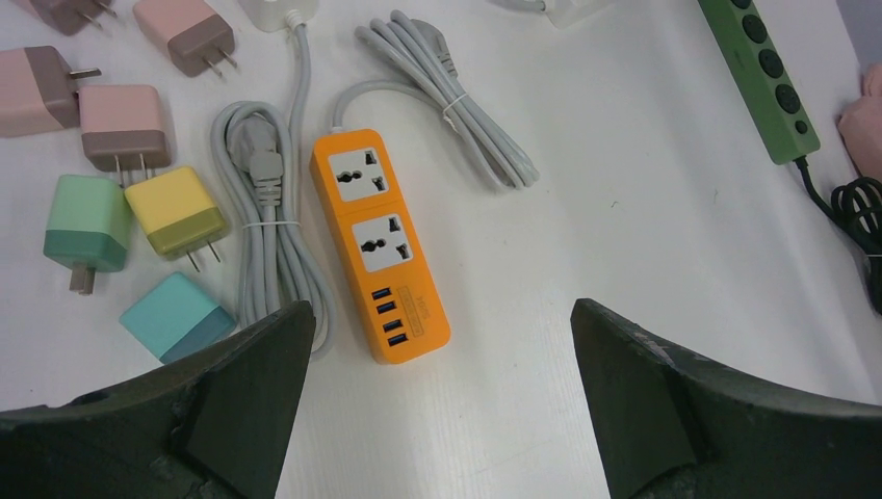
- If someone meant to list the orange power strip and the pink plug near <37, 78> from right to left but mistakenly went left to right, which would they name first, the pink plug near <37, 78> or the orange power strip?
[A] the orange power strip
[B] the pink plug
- [B] the pink plug
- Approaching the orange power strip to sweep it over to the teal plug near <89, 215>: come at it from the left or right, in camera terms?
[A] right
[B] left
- [A] right
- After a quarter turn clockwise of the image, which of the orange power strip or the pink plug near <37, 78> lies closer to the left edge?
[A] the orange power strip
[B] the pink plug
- [A] the orange power strip
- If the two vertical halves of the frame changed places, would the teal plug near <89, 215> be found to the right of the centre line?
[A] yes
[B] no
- [A] yes
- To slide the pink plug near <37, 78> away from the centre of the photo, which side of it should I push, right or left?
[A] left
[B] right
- [B] right
